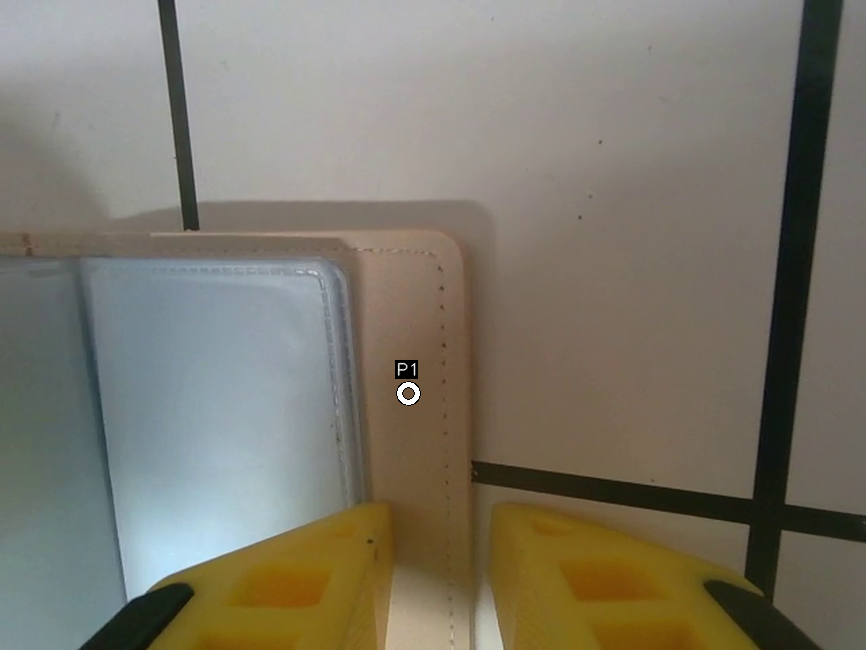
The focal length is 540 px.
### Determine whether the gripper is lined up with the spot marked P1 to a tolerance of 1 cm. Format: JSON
{"estimate": false}

